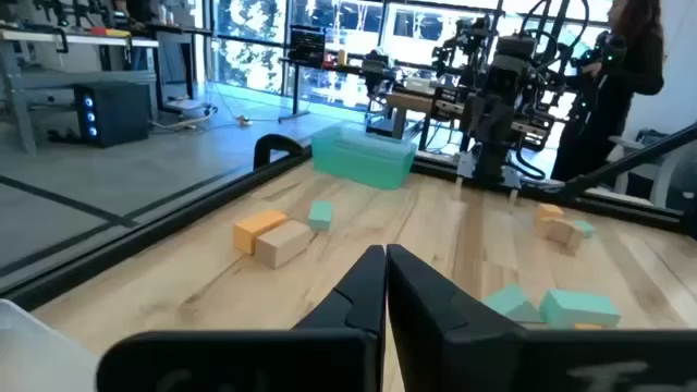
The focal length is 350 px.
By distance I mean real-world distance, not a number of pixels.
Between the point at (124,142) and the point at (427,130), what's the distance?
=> 2.67 m
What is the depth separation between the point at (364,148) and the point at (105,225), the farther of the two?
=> 1.18 m
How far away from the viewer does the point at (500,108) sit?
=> 0.51 m
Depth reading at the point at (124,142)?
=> 3.14 m
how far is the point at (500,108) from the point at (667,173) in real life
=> 1.88 m
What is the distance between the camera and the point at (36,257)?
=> 1.62 m
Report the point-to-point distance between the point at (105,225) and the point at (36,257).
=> 0.35 m
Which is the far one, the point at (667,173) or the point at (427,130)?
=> The point at (427,130)
